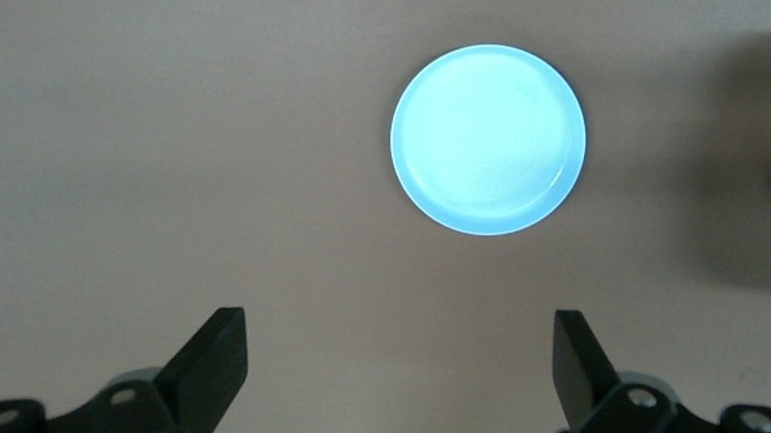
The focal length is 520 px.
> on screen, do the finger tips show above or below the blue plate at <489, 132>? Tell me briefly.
In the image, the finger tips are below the blue plate at <489, 132>.
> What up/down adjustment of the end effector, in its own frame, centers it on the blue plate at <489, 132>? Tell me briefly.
You'd move 4.1 cm up.
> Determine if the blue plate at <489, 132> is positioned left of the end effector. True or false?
false
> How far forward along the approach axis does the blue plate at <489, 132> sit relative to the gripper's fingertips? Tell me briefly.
The blue plate at <489, 132>: 34.7 cm.
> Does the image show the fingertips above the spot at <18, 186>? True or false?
False.
